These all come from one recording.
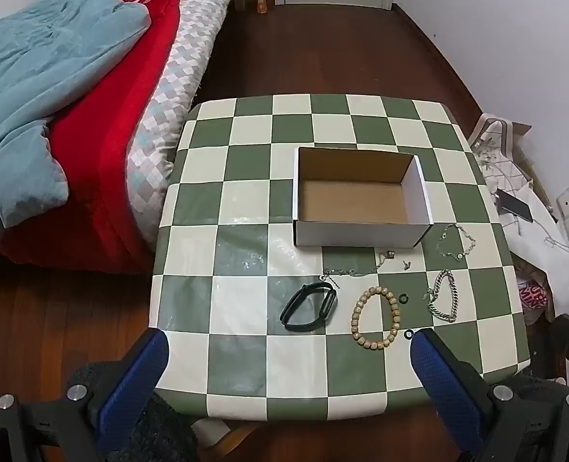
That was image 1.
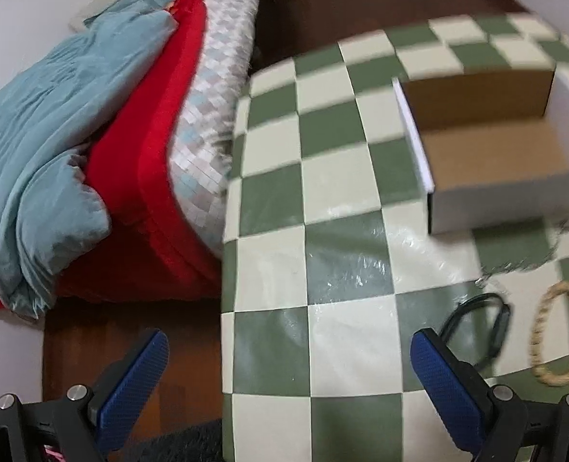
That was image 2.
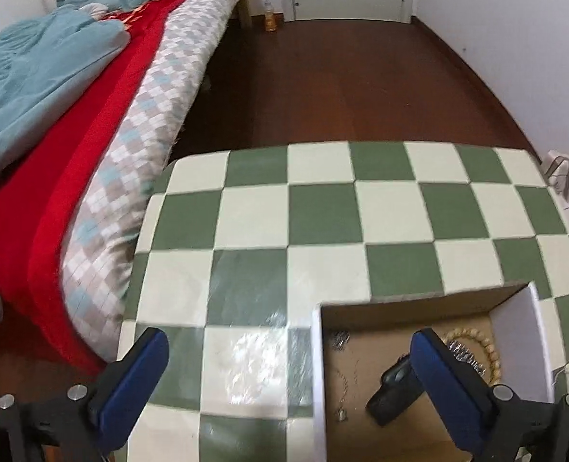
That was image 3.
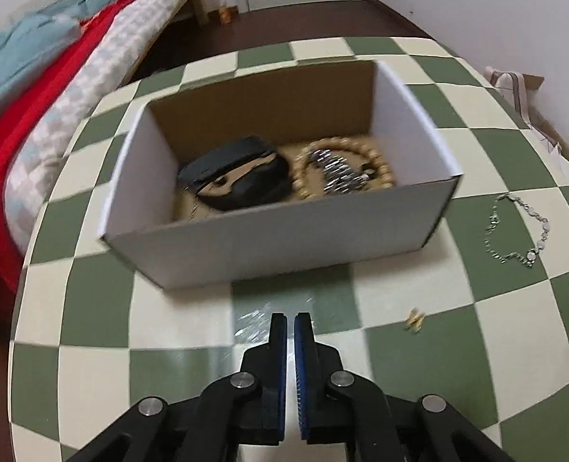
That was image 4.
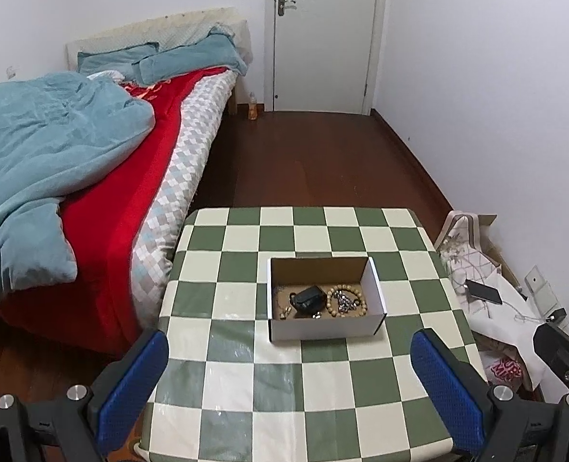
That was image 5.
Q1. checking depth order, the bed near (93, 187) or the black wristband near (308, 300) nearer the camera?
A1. black wristband

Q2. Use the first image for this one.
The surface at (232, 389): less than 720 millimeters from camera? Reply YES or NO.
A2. YES

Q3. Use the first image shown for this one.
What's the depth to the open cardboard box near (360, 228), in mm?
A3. 341

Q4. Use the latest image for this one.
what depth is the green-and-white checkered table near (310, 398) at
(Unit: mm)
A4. 364

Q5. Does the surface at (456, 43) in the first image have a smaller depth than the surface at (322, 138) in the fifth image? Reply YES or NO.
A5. YES

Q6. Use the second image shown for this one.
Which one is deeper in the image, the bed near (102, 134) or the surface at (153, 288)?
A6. surface at (153, 288)

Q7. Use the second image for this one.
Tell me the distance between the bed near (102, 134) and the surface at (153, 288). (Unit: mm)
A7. 335

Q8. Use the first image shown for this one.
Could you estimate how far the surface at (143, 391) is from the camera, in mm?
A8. 81

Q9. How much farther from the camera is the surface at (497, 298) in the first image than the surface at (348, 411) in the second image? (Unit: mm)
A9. 154

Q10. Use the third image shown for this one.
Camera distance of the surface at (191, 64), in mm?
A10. 551

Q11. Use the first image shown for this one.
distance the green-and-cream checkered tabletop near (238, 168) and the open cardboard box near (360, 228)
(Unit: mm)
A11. 222

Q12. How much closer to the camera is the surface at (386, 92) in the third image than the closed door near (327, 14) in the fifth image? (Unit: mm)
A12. 641

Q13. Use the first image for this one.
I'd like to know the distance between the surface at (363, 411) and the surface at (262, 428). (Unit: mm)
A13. 451

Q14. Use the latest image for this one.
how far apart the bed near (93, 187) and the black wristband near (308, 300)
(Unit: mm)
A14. 600

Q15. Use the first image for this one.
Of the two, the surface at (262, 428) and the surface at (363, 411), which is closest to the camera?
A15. surface at (363, 411)

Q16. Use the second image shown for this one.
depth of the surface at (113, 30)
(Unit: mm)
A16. 560

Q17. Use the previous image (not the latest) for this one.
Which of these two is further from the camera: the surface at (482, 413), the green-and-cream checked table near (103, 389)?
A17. green-and-cream checked table near (103, 389)

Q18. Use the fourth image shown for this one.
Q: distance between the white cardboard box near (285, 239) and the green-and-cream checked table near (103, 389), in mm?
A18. 153

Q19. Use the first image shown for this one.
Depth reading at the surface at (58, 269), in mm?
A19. 845

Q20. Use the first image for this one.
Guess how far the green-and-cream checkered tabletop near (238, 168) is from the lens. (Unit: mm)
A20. 457

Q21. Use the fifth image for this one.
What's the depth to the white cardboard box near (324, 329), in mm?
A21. 412

